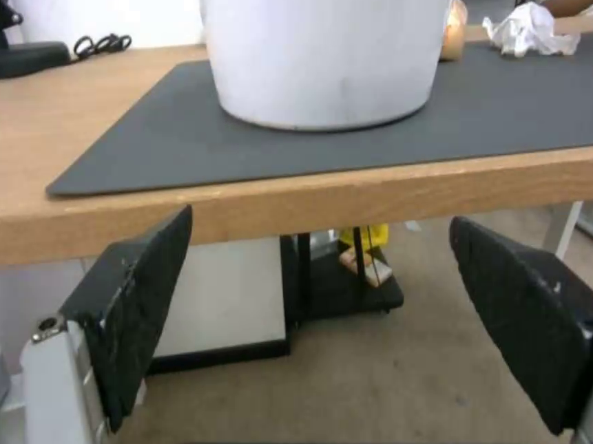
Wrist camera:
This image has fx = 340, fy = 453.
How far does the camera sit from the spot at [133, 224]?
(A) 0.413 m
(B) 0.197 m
B
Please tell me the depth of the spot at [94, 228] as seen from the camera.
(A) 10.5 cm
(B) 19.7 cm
B
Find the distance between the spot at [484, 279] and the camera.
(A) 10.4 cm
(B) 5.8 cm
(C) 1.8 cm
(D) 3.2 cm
A
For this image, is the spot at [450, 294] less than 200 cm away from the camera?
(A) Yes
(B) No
A
